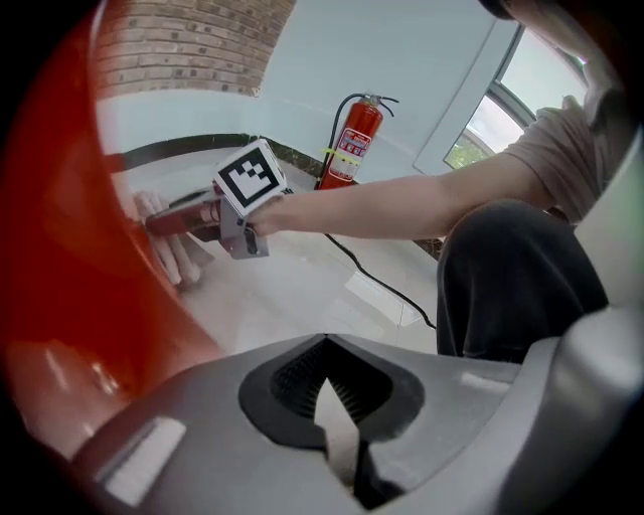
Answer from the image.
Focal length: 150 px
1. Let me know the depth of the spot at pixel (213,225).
approx. 17.3 cm
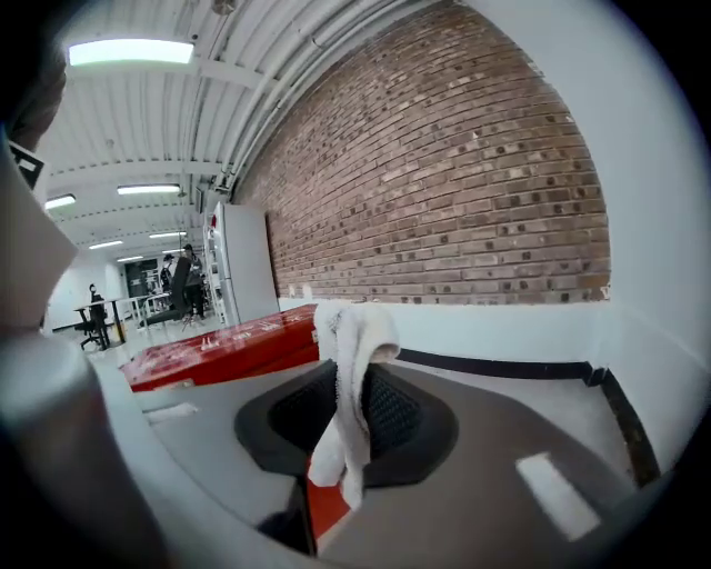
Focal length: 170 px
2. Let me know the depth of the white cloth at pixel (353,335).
approx. 10.1 cm
